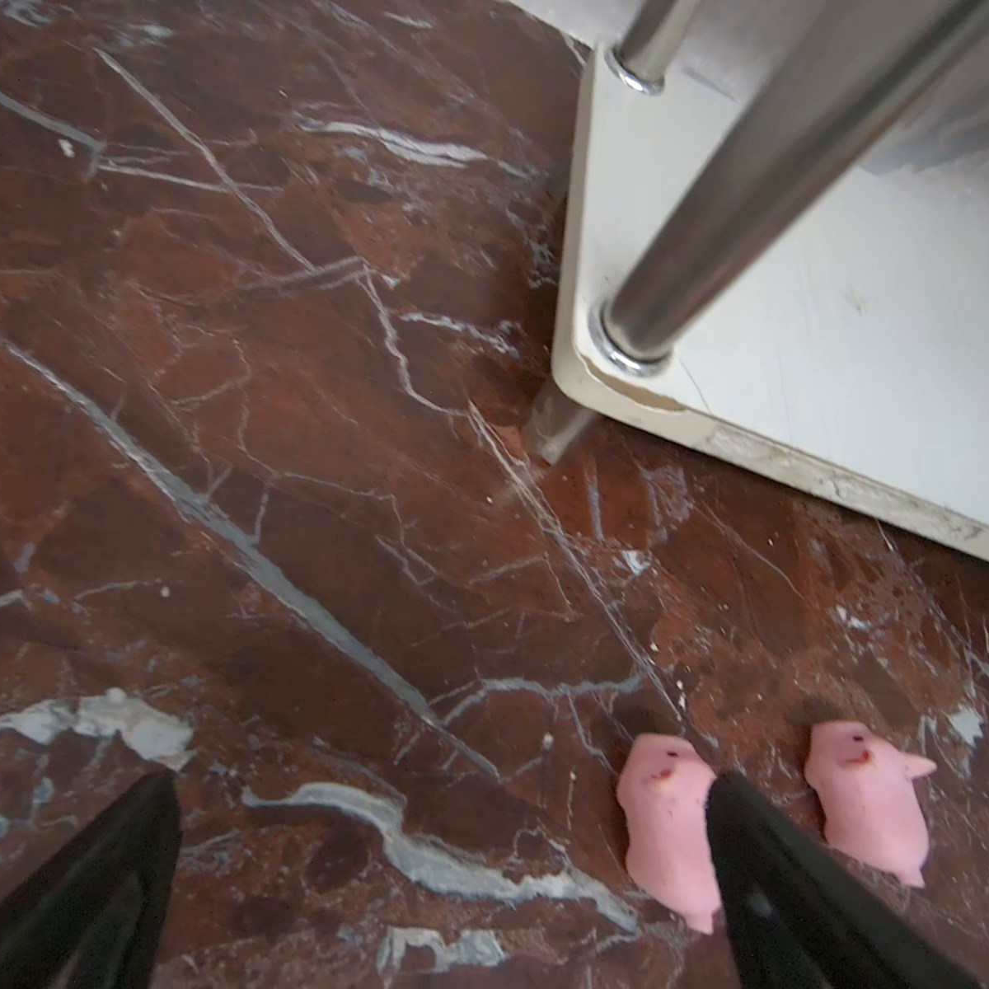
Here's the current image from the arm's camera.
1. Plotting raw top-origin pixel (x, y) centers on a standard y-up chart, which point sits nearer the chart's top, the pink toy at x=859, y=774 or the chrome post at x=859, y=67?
the pink toy
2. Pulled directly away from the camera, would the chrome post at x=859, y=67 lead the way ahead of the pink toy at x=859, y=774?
no
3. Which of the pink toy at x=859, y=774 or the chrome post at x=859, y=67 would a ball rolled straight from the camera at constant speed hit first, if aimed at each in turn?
the chrome post
